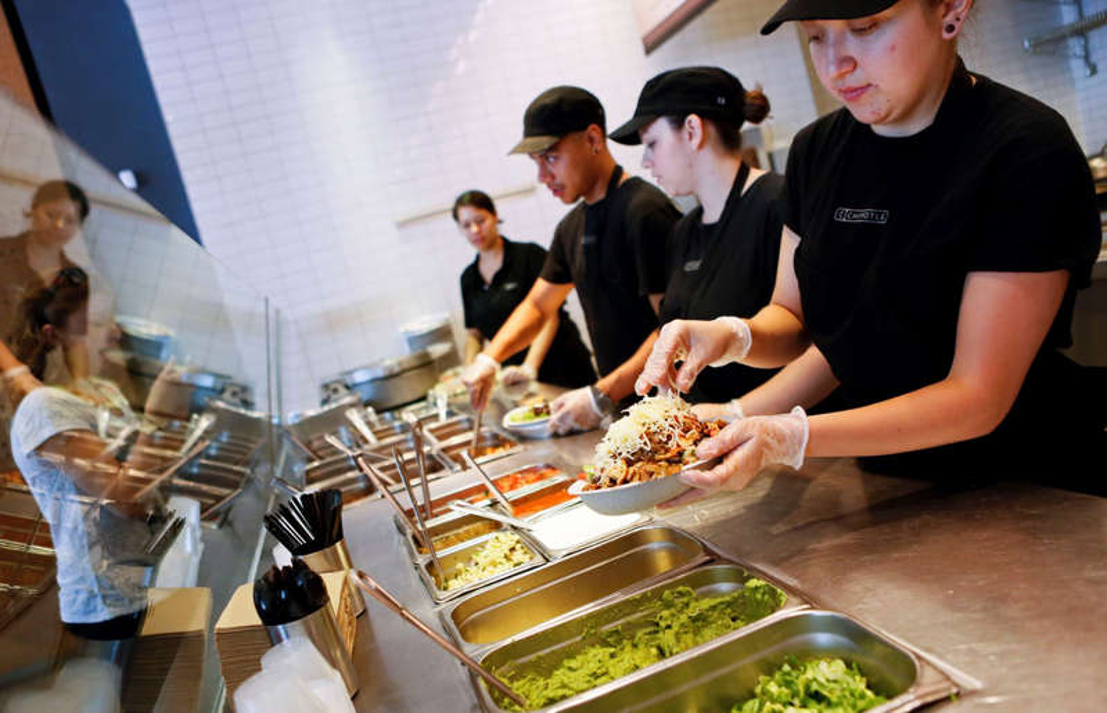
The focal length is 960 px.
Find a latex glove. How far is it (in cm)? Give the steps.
Position in the image: (747, 453)
Endpoints: (661, 504), (807, 420)
Apparent size = √((807 − 661)² + (504 − 420)²) = 168 px
Physical size ≈ 21.6 cm
Distance = focal length × physical size / apparent size = 960 × 21.6 / 168 = 123.4 cm
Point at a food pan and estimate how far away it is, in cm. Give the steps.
Position in the image: (570, 583)
Endpoints: (448, 630), (694, 539)
Apparent size = √((694 − 448)² + (630 − 539)²) = 262 px
Physical size ≈ 37.8 cm
Distance = focal length × physical size / apparent size = 960 × 37.8 / 262 = 138.5 cm
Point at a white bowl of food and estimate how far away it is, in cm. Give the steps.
Position in the image: (646, 457)
Endpoints: (588, 506), (694, 416)
Apparent size = √((694 − 588)² + (506 − 416)²) = 139 px
Physical size ≈ 19.1 cm
Distance = focal length × physical size / apparent size = 960 × 19.1 / 139 = 131.9 cm
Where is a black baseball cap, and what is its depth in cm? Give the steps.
Position in the image: (686, 98)
Endpoints: (611, 132), (740, 85)
Apparent size = √((740 − 611)² + (132 − 85)²) = 137 px
Physical size ≈ 25.9 cm
Distance = focal length × physical size / apparent size = 960 × 25.9 / 137 = 181.5 cm
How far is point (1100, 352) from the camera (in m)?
2.152
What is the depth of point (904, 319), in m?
1.286
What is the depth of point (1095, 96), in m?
2.324
